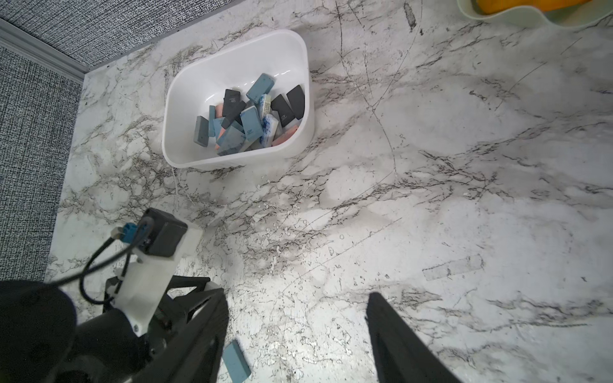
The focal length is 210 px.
Q: The direction from the blue-grey eraser at pixel (201, 133) to the white storage box at pixel (273, 55) in the image: down or up?
A: up
Q: Given the location of the blue-grey eraser at pixel (201, 133), what camera-frame translation (left/right, up/down, forward/back) would bring the blue eraser at pixel (262, 85) to it? (in centimeters) No need to be exact.
A: left 11, down 7, forward 2
Q: gripper too close to the white storage box at pixel (273, 55). which way should it move sideways, left or right?
A: right
